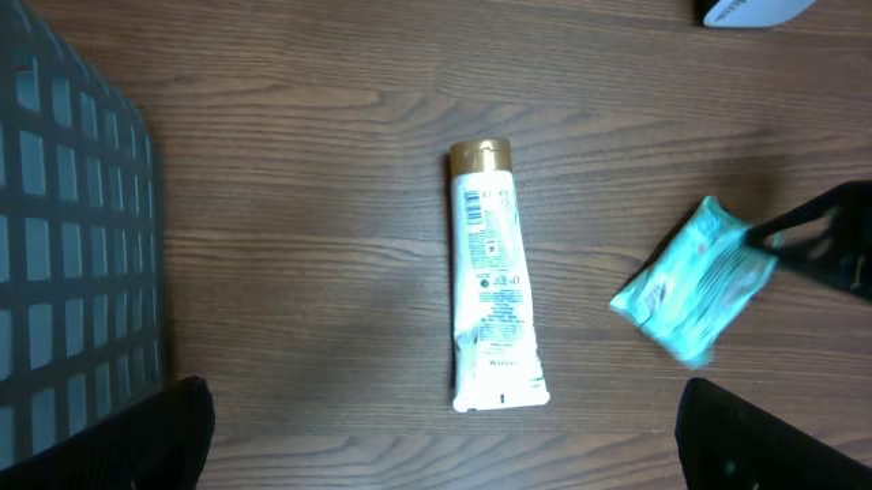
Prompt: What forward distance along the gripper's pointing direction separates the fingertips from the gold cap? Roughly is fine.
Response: 26 cm

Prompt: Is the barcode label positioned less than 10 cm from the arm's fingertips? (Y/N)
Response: N

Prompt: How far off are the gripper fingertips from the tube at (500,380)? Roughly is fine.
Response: 26 cm

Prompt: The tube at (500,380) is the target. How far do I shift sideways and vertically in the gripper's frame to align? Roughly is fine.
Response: 5 cm right and 17 cm down

